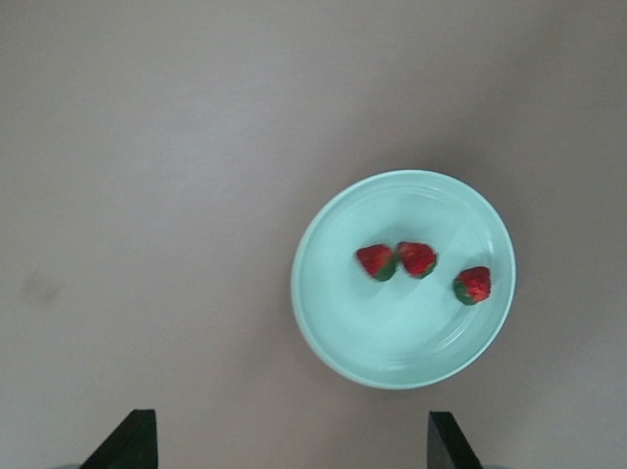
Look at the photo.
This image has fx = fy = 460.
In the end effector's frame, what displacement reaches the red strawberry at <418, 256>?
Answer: The hand-frame displacement from the fingertips to the red strawberry at <418, 256> is 9.3 cm to the right, 3.3 cm up and 23.9 cm forward.
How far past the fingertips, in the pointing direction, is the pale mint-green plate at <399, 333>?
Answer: Something like 26.7 cm.
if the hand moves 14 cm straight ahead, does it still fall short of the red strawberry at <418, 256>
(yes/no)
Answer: yes
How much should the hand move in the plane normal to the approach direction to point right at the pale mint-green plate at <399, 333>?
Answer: The gripper should go 8.2 cm to the right and 4.3 cm down.
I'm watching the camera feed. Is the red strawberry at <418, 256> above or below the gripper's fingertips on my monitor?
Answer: The red strawberry at <418, 256> appears above the gripper's fingertips in the picture.
